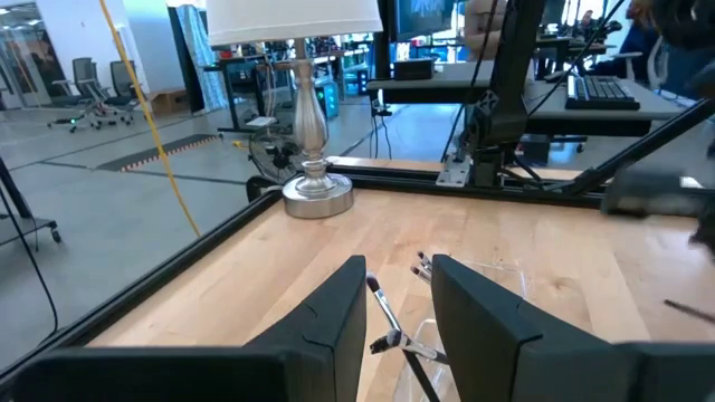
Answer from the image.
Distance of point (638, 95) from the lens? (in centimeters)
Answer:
107.6
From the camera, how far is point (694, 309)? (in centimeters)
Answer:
37.5
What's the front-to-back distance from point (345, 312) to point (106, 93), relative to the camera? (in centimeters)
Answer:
552.6
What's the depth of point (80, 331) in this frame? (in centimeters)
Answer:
38.0
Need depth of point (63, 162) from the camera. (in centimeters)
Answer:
407.0
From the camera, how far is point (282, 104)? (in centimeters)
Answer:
481.2
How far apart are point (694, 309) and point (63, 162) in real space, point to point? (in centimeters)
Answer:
528.6
